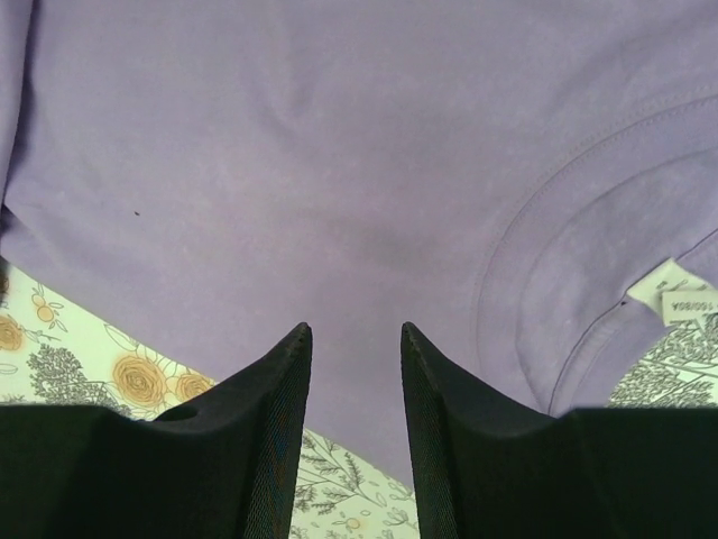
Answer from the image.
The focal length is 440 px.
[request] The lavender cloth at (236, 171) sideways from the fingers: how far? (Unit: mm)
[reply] Left by 65 millimeters.
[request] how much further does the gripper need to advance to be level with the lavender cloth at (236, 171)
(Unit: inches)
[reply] 4.4 inches.
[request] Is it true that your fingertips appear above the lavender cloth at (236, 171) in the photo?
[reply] No.
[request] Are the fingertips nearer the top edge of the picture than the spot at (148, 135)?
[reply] No.
